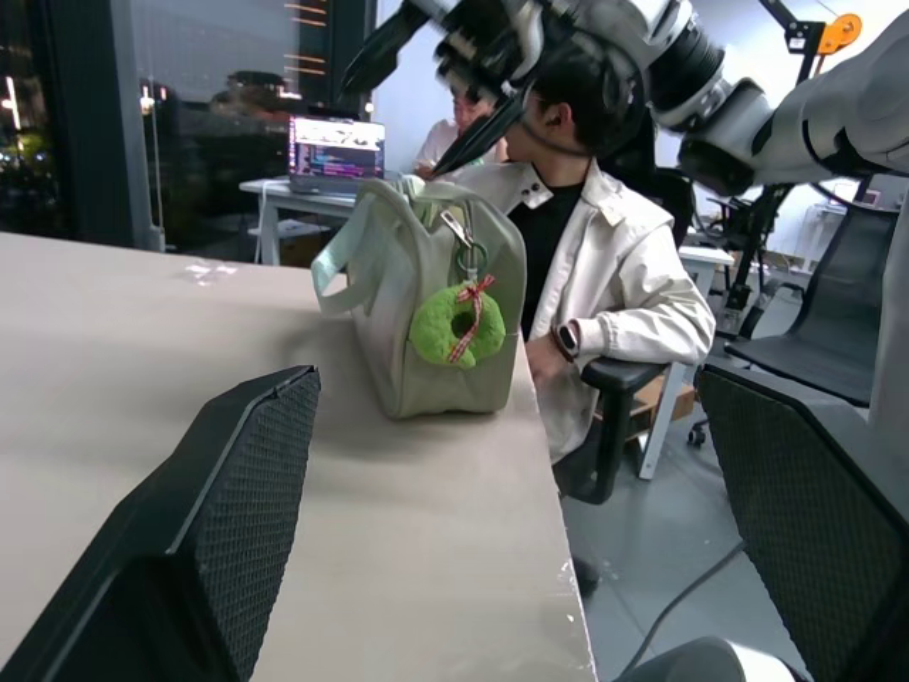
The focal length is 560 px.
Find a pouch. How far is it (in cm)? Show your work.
Pixel: (391, 306)
Edge pixels: (418, 179), (418, 414)
Size in the image = 414 - 179 = 235 px
True size ~ 16.9 cm
Distance = focal length * true size / size in the image = 560 * 16.9 / 235 = 40.3 cm
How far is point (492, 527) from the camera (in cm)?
31.5
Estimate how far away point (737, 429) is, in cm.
8.7
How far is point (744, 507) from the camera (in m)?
0.09
